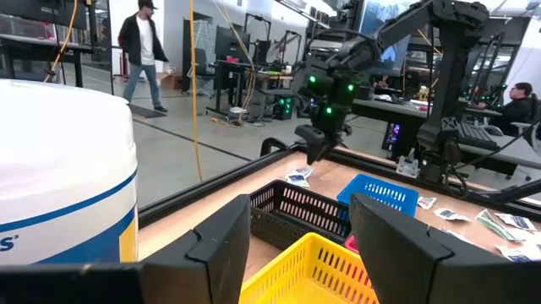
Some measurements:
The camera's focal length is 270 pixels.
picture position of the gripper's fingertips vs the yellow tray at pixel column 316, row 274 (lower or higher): higher
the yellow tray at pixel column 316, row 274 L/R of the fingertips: right
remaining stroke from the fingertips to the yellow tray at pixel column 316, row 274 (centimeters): 16
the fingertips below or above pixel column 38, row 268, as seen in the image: above
